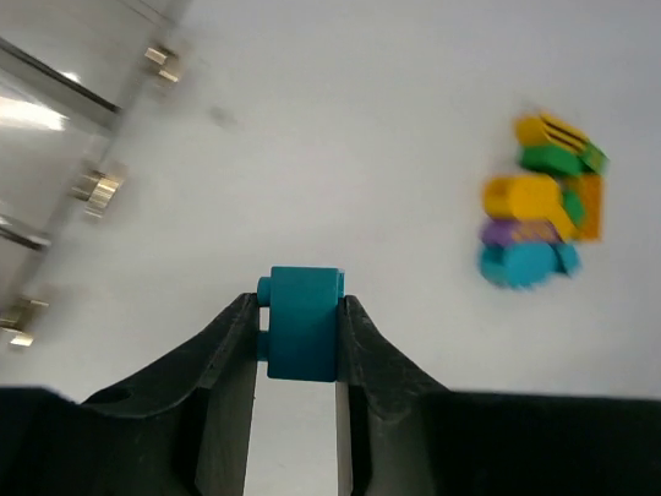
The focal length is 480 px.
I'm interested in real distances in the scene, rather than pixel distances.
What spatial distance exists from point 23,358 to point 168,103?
0.595 ft

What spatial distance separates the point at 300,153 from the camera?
0.348 metres

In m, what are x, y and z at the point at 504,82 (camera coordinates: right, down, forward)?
(0.155, -0.147, 0.430)

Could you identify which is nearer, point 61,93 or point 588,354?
point 61,93

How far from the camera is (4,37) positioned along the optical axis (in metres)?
0.259

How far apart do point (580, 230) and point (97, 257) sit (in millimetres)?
422

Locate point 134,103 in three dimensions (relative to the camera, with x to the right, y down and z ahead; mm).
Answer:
(-123, -91, 294)

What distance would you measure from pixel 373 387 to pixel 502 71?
0.417m

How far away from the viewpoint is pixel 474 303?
1.444 feet

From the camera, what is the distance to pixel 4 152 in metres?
0.264

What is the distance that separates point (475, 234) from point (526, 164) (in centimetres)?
8.0

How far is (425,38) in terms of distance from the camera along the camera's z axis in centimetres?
38.7

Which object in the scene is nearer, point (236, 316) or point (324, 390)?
point (236, 316)

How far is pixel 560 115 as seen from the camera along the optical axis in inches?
18.34

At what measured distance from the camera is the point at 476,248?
434 millimetres

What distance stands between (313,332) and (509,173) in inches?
14.14

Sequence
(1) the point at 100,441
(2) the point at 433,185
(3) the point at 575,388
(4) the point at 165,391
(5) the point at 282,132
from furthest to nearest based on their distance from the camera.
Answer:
1. (3) the point at 575,388
2. (2) the point at 433,185
3. (5) the point at 282,132
4. (4) the point at 165,391
5. (1) the point at 100,441

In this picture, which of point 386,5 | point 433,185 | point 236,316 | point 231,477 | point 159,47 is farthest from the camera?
point 433,185

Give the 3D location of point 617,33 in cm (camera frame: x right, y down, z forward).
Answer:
(29.0, -21.7, 49.2)

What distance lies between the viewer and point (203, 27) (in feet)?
1.012

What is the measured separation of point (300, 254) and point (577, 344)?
13.28 inches

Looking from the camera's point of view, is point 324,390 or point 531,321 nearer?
point 324,390

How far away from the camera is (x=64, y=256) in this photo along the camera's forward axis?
0.285m
